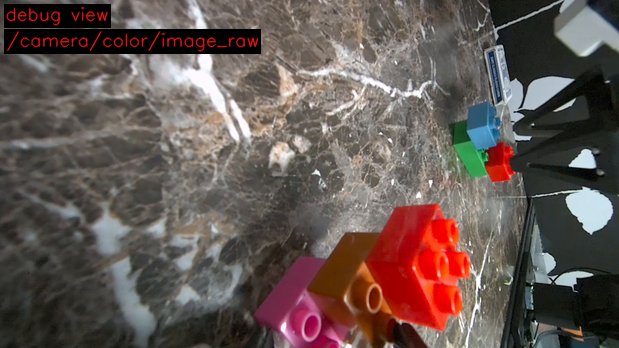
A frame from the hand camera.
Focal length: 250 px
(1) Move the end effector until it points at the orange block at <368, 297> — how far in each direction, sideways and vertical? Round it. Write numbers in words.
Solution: Right one centimetre and up two centimetres
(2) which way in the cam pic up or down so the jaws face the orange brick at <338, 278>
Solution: Up
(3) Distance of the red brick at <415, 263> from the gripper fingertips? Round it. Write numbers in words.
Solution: Four centimetres
